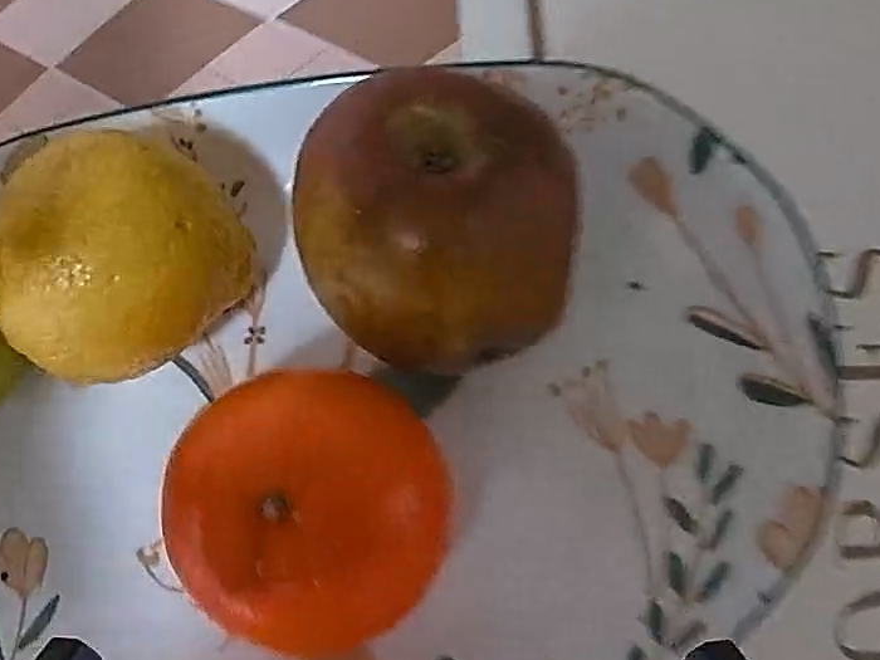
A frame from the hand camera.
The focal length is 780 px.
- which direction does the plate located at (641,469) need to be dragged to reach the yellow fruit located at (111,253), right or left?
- left
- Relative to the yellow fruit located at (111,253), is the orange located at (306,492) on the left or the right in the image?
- right
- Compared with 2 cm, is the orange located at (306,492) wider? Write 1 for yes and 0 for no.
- 1
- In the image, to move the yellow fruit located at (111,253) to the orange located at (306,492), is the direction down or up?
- down
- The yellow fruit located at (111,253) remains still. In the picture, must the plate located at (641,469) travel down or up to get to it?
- up
